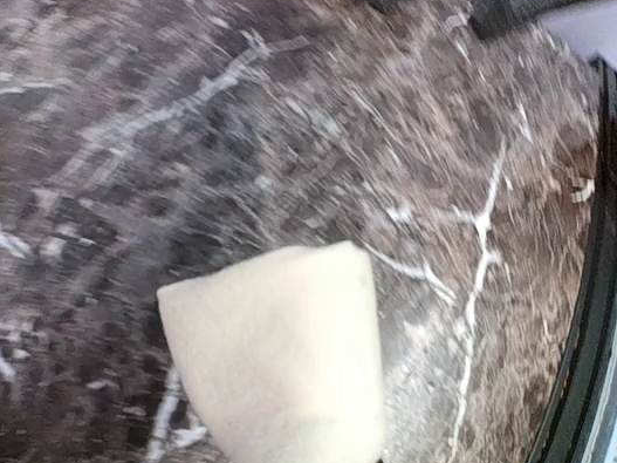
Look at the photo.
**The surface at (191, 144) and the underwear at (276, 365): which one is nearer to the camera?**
The underwear at (276, 365).

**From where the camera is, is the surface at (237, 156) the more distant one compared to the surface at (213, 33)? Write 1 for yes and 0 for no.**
0

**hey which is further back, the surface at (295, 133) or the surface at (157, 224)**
The surface at (295, 133).

